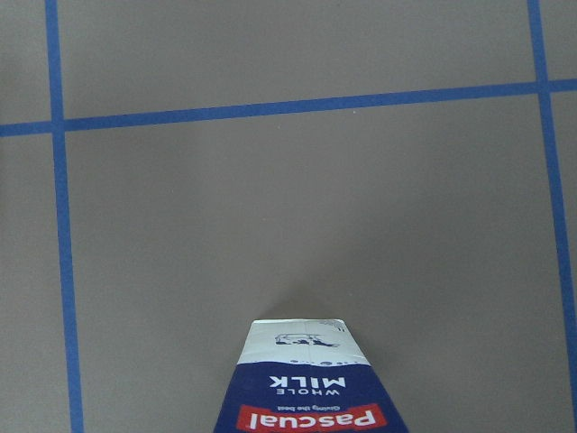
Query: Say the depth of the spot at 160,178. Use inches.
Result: 13.4 inches.
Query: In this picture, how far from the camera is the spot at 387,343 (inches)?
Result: 13.3 inches.
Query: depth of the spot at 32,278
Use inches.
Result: 13.3 inches.
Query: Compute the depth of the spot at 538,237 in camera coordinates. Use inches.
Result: 13.5 inches.
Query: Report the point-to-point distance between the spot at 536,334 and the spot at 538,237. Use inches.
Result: 3.1 inches.
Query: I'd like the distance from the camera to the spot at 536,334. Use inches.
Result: 13.3 inches.
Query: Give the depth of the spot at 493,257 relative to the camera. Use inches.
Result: 13.4 inches.
